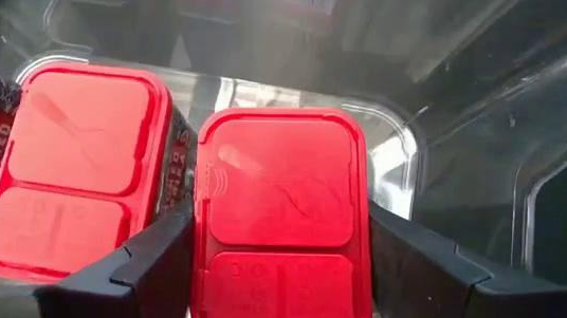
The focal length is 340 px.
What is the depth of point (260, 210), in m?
0.089
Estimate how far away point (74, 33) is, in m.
0.208
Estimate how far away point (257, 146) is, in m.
0.093
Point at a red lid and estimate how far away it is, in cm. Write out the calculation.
Pixel: (284, 276)
Edge pixels: (196, 227), (367, 227)
Span in pixels = 367 - 196 = 171 px
Physical span ≈ 4.5 cm
Depth = focal length × physical span / span in pixels = 340 × 4.5 / 171 = 8.9 cm
